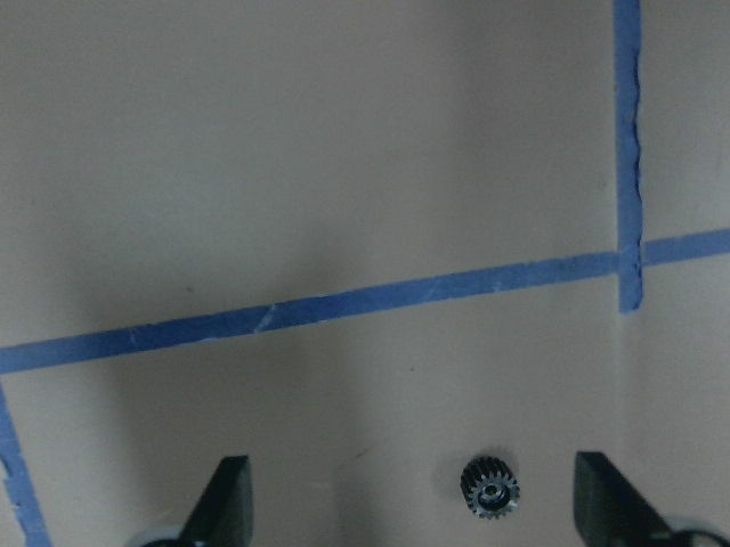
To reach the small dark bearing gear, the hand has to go right.
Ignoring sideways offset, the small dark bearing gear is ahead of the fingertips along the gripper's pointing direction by 5.3 cm.
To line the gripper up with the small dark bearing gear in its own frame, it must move 3.6 cm down.
